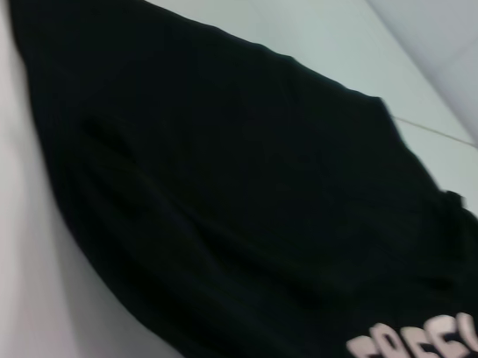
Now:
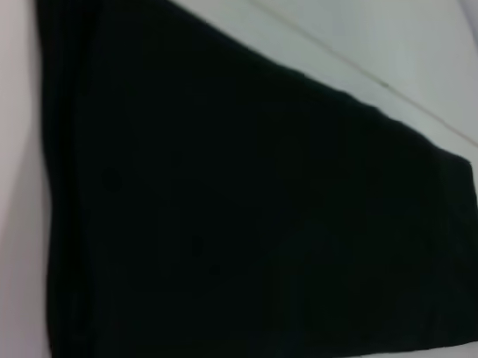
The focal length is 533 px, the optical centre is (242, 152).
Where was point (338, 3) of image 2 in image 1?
[283, 49]
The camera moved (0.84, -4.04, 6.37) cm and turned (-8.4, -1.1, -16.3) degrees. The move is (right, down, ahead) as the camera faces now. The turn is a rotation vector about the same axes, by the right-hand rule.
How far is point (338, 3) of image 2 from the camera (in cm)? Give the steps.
Same point in image 1: (283, 49)
Lens distortion: small
Without the rotation = (283, 49) rotated by (8.4, 1.1, 16.3) degrees = (335, -16)
Disparity in y = -16 - 3 = -19 px
Pixels from centre = -16 - 152 = -168 px
Depth = (focal length · move down - pixels from centre · move ahead) / disparity = (533 · (-4.04) - (-168) · 6.37) / (-19) = (-2153.32 - (-1070.16)) / (-19) = -1083.16 / (-19) = 57.0 cm
